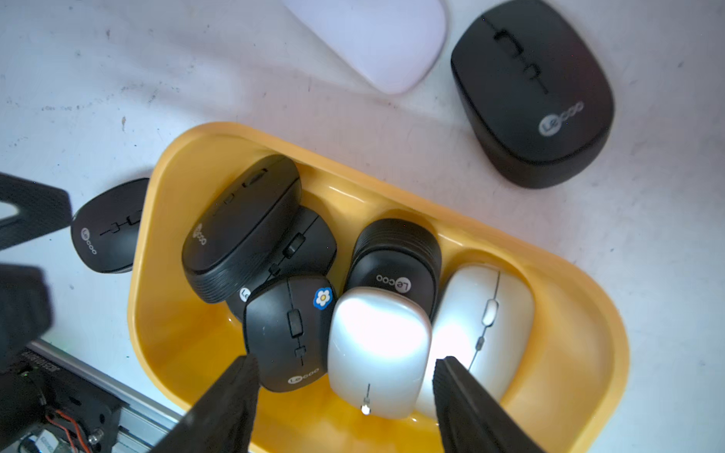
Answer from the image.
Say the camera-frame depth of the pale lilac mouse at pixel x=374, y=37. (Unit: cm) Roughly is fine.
It's 17 cm away.

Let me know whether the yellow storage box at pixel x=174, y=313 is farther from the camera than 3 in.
Yes.

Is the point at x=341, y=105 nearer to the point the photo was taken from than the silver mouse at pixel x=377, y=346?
No.

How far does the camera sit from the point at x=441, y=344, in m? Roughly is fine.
Somewhere near 0.17 m.

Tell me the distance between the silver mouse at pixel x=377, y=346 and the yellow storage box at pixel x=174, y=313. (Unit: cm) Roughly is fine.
Close to 14 cm.

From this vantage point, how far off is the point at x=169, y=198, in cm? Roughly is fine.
Somewhere near 15 cm.

